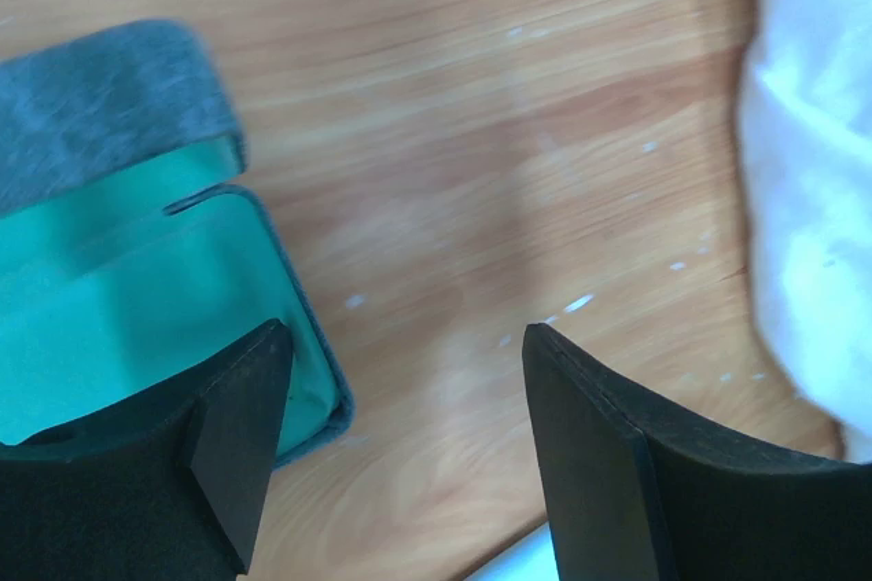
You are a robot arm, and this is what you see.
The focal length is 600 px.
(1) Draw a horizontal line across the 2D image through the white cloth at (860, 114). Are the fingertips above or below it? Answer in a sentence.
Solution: In the 2D image, the fingertips are below the white cloth at (860, 114).
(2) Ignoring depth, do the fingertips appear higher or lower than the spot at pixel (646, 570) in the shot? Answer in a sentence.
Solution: In the shot, the fingertips appear higher than the spot at pixel (646, 570).
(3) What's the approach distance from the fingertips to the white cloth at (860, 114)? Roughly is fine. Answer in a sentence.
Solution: Only counting the approach direction, the white cloth is forward of the fingertip plane by 54 millimeters.
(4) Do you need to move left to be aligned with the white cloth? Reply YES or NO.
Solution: NO
